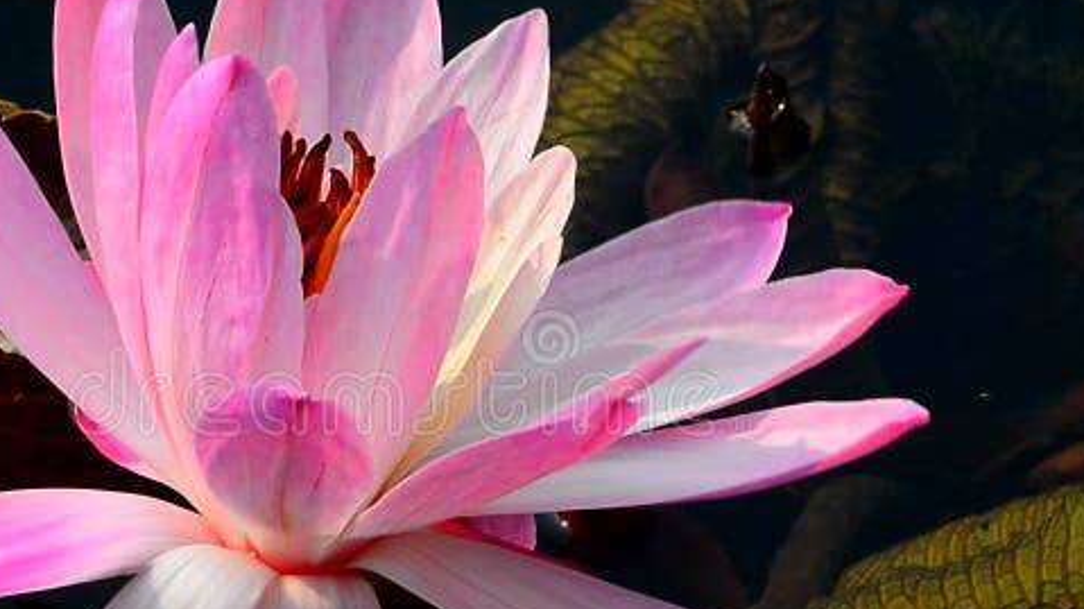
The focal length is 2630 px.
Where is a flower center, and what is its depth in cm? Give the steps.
Position in the image: (322, 198)
Endpoints: (317, 293), (324, 134)
Size in the image = √((324 − 317)² + (293 − 134)²) = 159 px
Physical size ≈ 2.1 cm
Distance = focal length × physical size ÷ size in the image = 2630 × 2.1 ÷ 159 = 34.7 cm
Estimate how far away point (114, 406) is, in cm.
33.4
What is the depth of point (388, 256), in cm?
31.6
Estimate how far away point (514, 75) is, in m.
0.367
